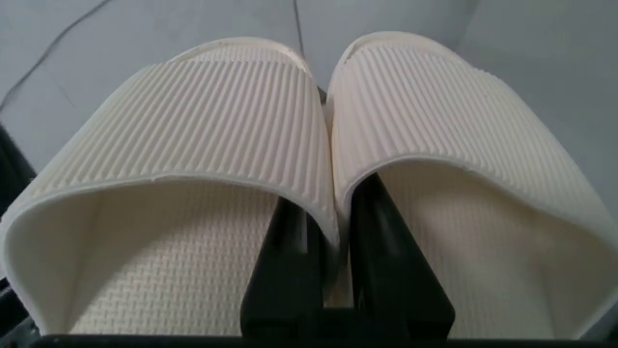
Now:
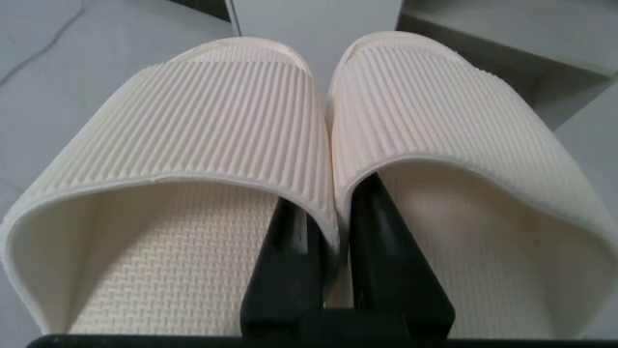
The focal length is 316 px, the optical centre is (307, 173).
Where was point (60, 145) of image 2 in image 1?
[128, 70]
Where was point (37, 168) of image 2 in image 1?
[105, 88]
